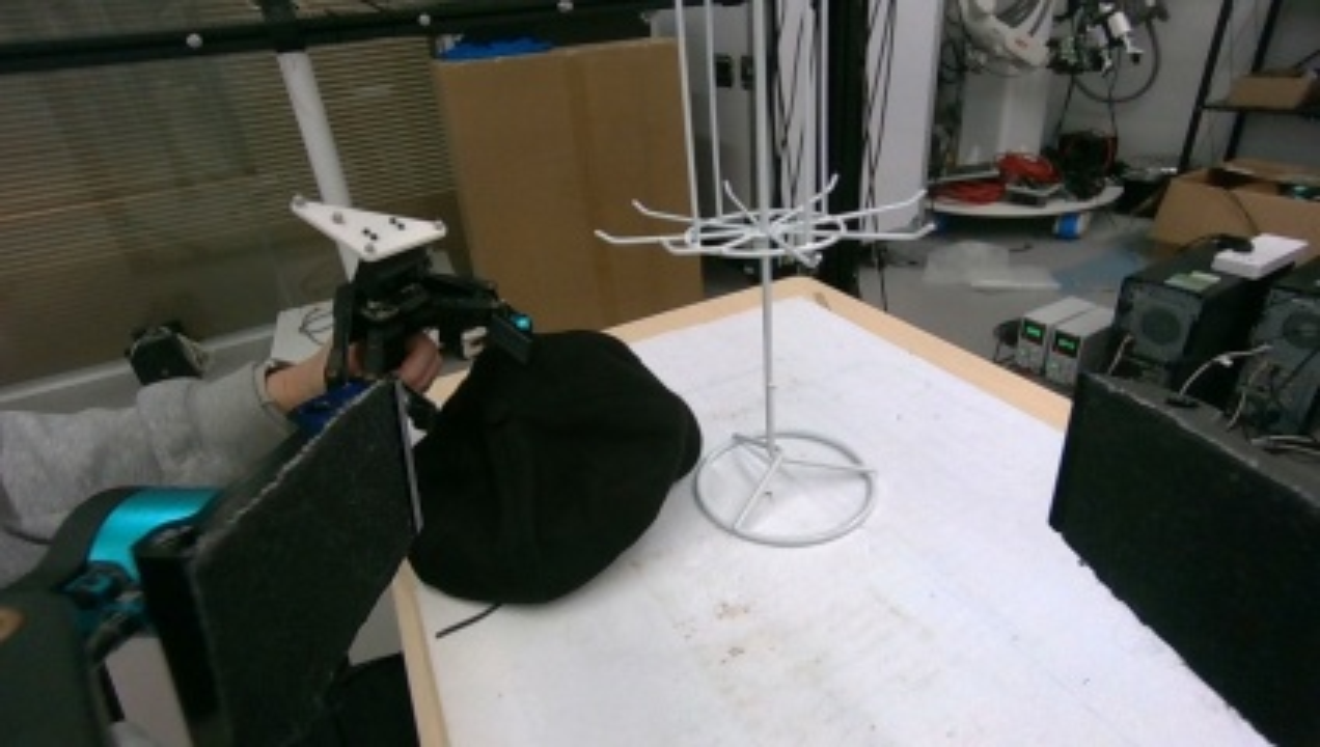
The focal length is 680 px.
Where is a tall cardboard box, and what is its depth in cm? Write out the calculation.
Position in the image: (546, 172)
Opposite edges: (458, 203), (683, 175)
Size in the image = sqrt((683 - 458)^2 + (203 - 175)^2) = 227 px
Physical size: about 70.7 cm
Depth = focal length * physical size / size in the image = 680 * 70.7 / 227 = 211.8 cm
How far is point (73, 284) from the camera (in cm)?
234.9
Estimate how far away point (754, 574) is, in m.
0.45
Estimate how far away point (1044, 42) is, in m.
2.82
